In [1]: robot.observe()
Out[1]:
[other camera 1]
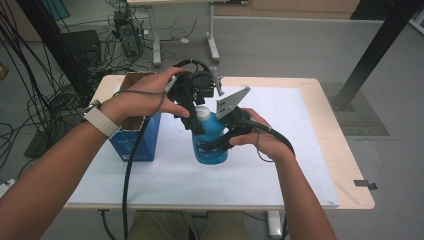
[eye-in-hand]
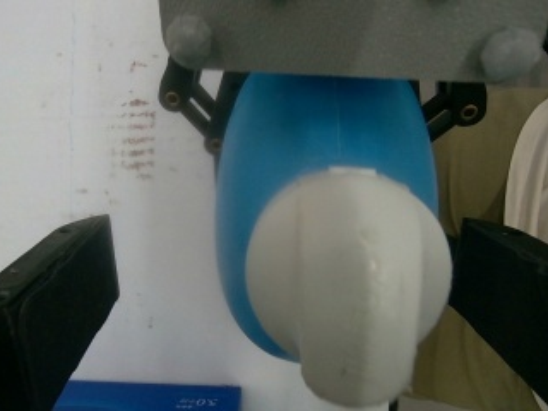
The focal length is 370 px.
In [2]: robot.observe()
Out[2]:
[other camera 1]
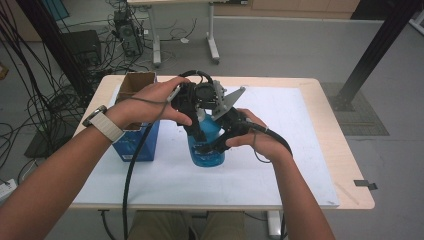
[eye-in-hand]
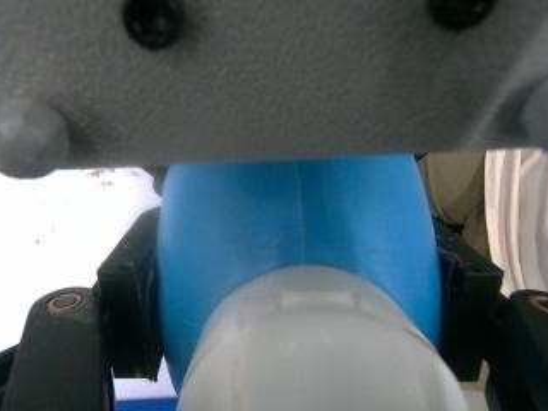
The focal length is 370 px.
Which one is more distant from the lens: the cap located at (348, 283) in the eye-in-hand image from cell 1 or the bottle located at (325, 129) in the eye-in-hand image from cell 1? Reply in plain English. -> Of the two, the cap located at (348, 283) in the eye-in-hand image from cell 1 and the bottle located at (325, 129) in the eye-in-hand image from cell 1, the farther is the bottle.
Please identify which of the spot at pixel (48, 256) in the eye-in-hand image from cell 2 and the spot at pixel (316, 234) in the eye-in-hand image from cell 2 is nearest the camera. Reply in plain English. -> Looking at the spot at pixel (48, 256) in the eye-in-hand image from cell 2 and the spot at pixel (316, 234) in the eye-in-hand image from cell 2, the camera sits closer to the spot at pixel (316, 234) in the eye-in-hand image from cell 2.
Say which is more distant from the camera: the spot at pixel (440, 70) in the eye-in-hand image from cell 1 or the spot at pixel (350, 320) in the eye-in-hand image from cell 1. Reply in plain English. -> From the camera's viewpoint, the farther of the spot at pixel (440, 70) in the eye-in-hand image from cell 1 and the spot at pixel (350, 320) in the eye-in-hand image from cell 1 is the spot at pixel (440, 70) in the eye-in-hand image from cell 1.
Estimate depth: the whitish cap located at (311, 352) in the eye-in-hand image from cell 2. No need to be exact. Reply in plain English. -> The camera is separated from the whitish cap located at (311, 352) in the eye-in-hand image from cell 2 by 5 centimeters.
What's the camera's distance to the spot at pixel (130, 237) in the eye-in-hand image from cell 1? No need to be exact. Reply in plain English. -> The spot at pixel (130, 237) in the eye-in-hand image from cell 1 has a depth from the camera of 33 centimeters.
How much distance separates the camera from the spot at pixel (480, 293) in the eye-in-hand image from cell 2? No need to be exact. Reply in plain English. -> From where the picture was taken, the spot at pixel (480, 293) in the eye-in-hand image from cell 2 is about 8 centimeters away.
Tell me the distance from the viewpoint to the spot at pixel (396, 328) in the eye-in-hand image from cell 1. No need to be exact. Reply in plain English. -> The image puts the spot at pixel (396, 328) in the eye-in-hand image from cell 1 at a depth of 6 centimeters.
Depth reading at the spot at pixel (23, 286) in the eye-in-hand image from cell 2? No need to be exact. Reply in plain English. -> By my estimate, the spot at pixel (23, 286) in the eye-in-hand image from cell 2 is 31 centimeters from the camera.
